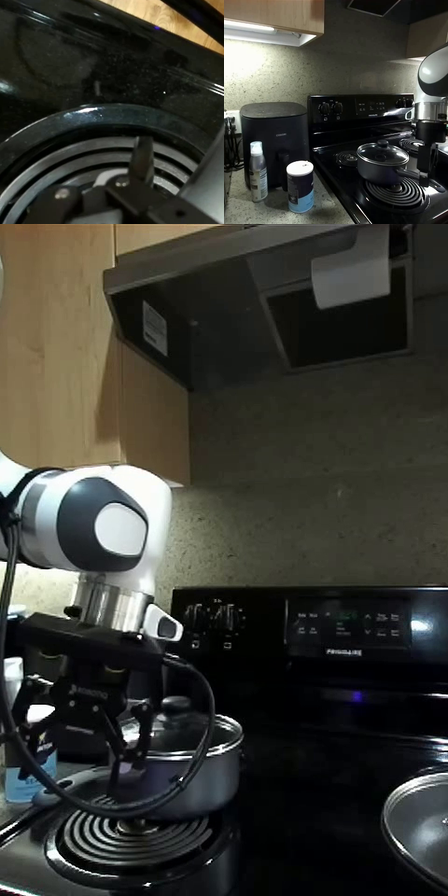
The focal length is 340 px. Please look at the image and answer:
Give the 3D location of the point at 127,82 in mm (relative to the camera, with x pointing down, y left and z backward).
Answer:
(-21, -12, -252)

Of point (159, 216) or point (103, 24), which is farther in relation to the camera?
point (103, 24)

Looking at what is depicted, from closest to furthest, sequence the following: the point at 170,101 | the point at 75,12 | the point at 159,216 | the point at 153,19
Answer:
the point at 159,216, the point at 75,12, the point at 170,101, the point at 153,19

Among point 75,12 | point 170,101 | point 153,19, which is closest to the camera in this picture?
point 75,12

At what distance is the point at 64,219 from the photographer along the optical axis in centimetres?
9.9

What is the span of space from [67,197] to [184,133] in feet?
0.539

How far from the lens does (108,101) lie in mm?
255

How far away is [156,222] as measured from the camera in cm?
8.8

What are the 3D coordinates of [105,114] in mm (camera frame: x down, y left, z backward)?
(2, 4, -254)

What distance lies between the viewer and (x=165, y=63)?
246 mm

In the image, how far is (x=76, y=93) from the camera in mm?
252

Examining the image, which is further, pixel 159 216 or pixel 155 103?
pixel 155 103

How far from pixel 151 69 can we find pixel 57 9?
75mm

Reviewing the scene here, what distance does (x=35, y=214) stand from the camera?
0.338 ft

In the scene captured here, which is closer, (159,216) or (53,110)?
(159,216)

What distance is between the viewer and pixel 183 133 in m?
0.258

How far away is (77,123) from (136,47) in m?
0.070

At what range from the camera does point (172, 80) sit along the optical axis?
0.828ft

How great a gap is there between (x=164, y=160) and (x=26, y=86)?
11.3 cm

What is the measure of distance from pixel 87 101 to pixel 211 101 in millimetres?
94

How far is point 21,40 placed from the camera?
0.242m

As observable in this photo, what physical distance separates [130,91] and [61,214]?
161mm

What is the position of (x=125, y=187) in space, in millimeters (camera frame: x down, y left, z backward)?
(25, -5, -113)
